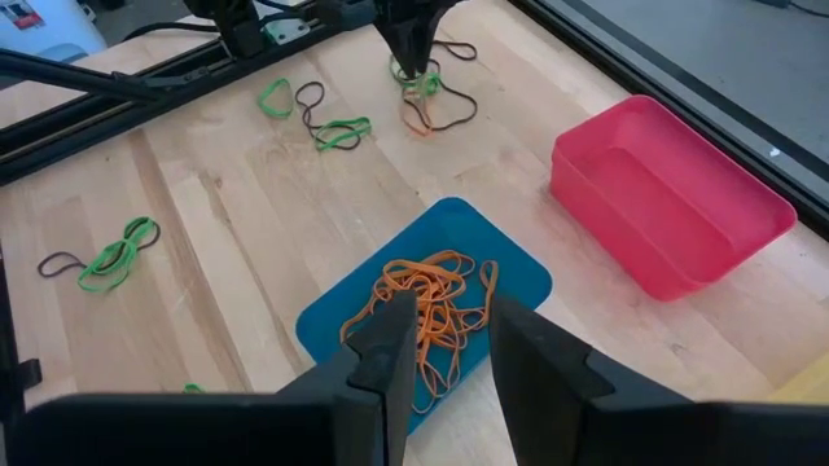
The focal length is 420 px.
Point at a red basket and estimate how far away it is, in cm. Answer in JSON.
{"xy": [680, 214], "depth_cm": 43.2}
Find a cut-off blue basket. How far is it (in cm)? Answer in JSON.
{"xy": [450, 227], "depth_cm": 40.7}
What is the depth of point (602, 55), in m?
0.53
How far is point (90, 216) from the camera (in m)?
0.48
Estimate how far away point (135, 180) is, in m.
0.50
